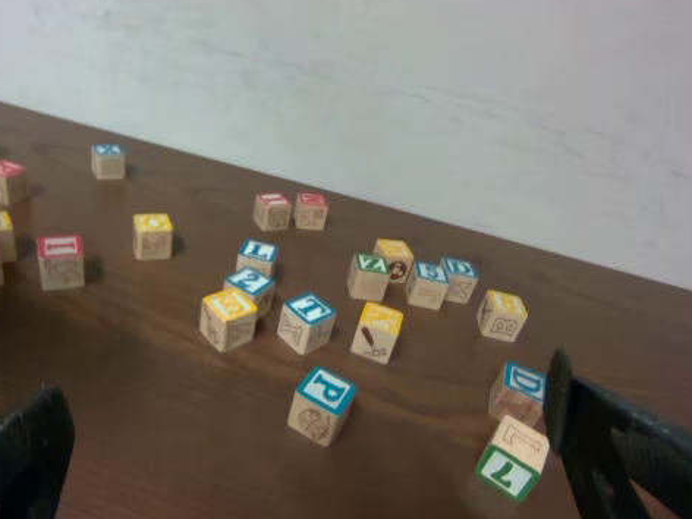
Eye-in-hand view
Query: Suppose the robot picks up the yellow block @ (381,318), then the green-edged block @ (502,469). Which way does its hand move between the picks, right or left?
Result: Right.
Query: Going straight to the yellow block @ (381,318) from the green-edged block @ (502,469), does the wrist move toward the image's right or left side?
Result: Left.
